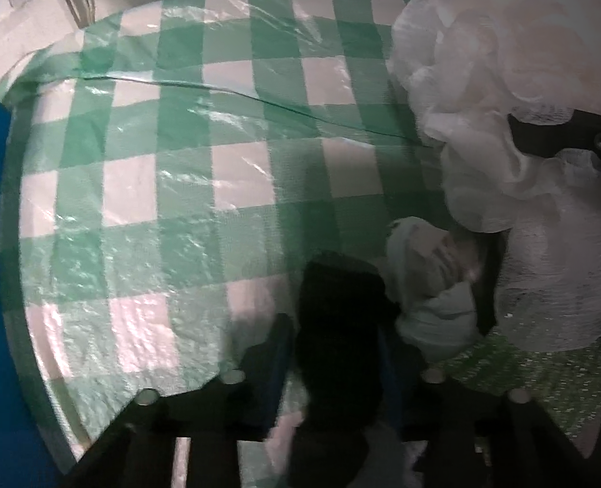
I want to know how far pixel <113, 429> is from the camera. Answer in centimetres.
Around 5.5 cm.

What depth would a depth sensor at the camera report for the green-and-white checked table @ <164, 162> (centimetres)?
14.4 cm from the camera.

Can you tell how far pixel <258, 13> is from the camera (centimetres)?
About 15.6 cm from the camera.

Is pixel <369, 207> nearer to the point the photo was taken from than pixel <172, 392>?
Nope

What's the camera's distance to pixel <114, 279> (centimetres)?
Looks like 12.9 cm.

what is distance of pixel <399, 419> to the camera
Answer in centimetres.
The camera is 6.5 cm from pixel <399, 419>.

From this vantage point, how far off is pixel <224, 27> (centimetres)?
Approximately 15.3 cm.

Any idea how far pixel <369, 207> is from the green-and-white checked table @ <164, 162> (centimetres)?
~11.7 cm

